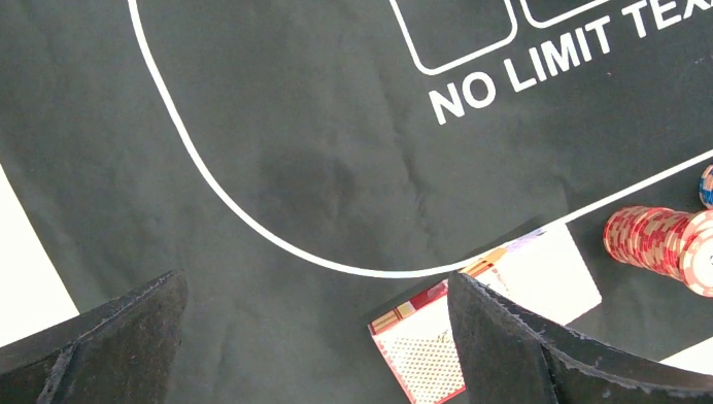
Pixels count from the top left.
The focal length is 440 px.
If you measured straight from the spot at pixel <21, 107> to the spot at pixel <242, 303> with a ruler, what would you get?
about 0.180 m
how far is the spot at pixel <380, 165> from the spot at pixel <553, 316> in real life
about 0.151 m
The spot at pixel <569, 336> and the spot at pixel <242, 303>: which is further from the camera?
the spot at pixel <242, 303>
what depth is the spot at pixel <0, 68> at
about 0.255 m
